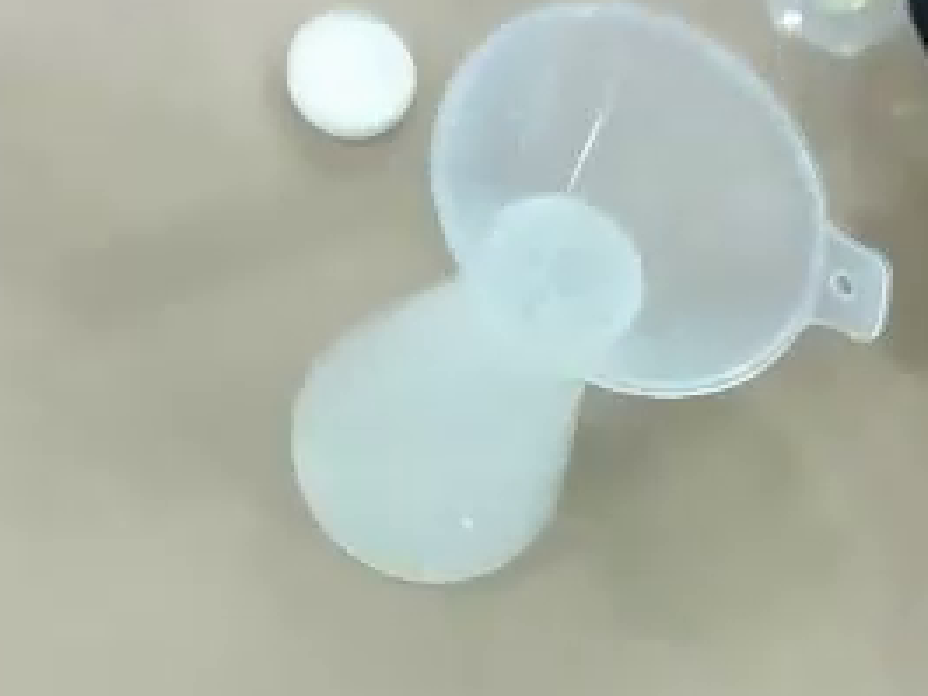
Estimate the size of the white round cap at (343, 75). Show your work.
True span ~ 5.4 cm
Endpoints: (288, 75), (414, 75)
Span in pixels = 414 - 288 = 126 px
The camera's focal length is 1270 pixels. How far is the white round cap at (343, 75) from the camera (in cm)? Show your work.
Depth = focal length * true span / span in pixels = 1270 * 5.4 / 126 = 54.4 cm
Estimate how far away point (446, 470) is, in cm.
41.9
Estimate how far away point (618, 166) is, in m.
0.331
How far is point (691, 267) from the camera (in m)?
0.326
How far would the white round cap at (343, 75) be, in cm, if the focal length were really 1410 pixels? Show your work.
Depth = focal length * true span / span in pixels = 1410 * 5.4 / 126 = 60.4 cm
